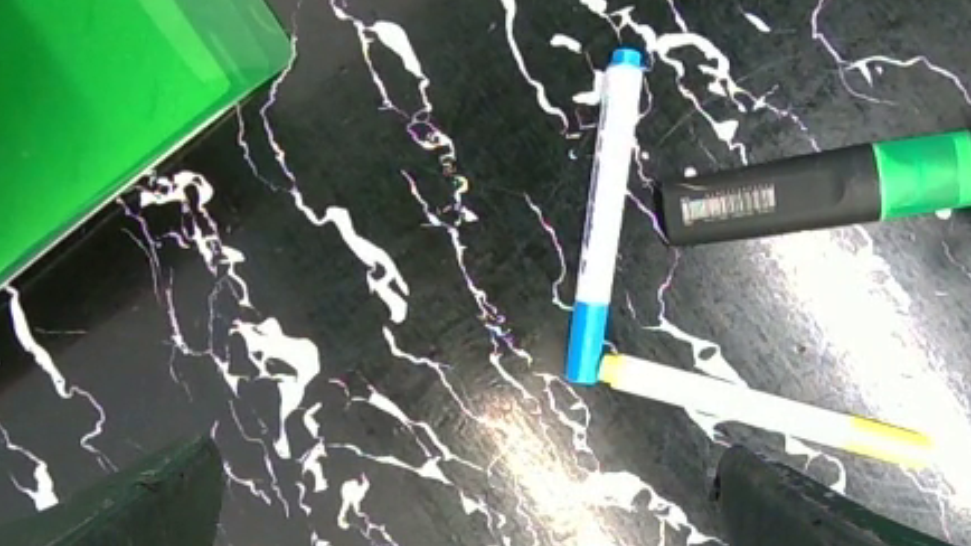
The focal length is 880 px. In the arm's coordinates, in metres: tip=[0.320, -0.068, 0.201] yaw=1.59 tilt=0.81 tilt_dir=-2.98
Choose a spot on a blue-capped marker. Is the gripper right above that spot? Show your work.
Blue-capped marker: pixel (620, 97)
Where the gripper would land: (549, 362)
Gap right in the image ≈ 0.026 m
Gap up in the image ≈ 0.098 m
Image right, in the arm's axes = (cos(yaw), sin(yaw)) = (cos(1.59), sin(1.59)) = (-0.019, 1.000)
Image up, in the arm's axes = (-sin(yaw), cos(yaw)) = (-1.000, -0.019)
Move = gap right × image right + gap up × image up = 0.026 × (-0.019, 1.000) + 0.098 × (-1.000, -0.019) = (-0.098, 0.024) m
Target = tip + move = (0.320, -0.068) + (-0.098, 0.024) = (0.222, -0.044) m
Length of the move = √((-0.098)² + 0.024²) = 0.101 m
Lined up (within 0.02 m)? 0.101 ≥ 0.02, so no
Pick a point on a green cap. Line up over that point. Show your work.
Green cap: pixel (929, 175)
Where the gripper would land: (549, 362)
Gap right in the image ≈ 0.130 m
Gap up in the image ≈ 0.069 m
Image right, in the arm's axes = (cos(yaw), sin(yaw)) = (cos(1.59), sin(1.59)) = (-0.019, 1.000)
Image up, in the arm's axes = (-sin(yaw), cos(yaw)) = (-1.000, -0.019)
Move = gap right × image right + gap up × image up = 0.130 × (-0.019, 1.000) + 0.069 × (-1.000, -0.019) = (-0.071, 0.129) m
Target = tip + move = (0.320, -0.068) + (-0.071, 0.129) = (0.249, 0.061) m
Length of the move = √((-0.071)² + 0.129²) = 0.147 m
Lined up already (within 0.02 m)? 0.147 ≥ 0.02, so no
